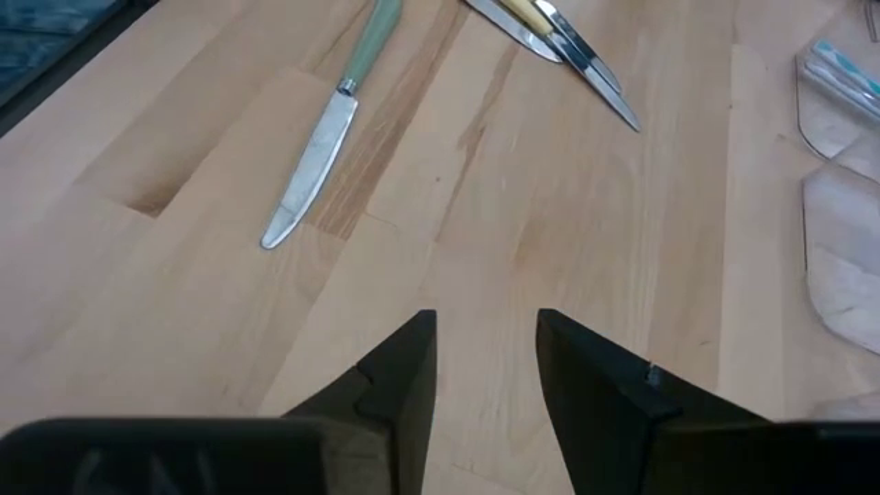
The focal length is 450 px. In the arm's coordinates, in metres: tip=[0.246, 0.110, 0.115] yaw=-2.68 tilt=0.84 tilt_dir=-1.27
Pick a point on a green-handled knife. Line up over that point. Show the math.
Green-handled knife: at (332, 129)
Where the gripper would land: (419, 398)
Error right in the image ~ -0.059 m
Error up in the image ~ 0.155 m
Image right, in the arm's axes = (cos(yaw), sin(yaw)) = (cos(-2.68), sin(-2.68)) = (-0.895, -0.445)
Image up, in the arm's axes = (-sin(yaw), cos(yaw)) = (0.445, -0.895)
Move = error right * image right + error up * image up = -0.059 * (-0.895, -0.445) + 0.155 * (0.445, -0.895) = (0.122, -0.112) m
New position = tip + move = (0.246, 0.110) + (0.122, -0.112) = (0.368, -0.002) m
Distance to move = sqrt(0.122**2 + (-0.112)**2) = 0.166 m
Lined up to begin with (within 0.02 m)? 0.166 >= 0.02, so no
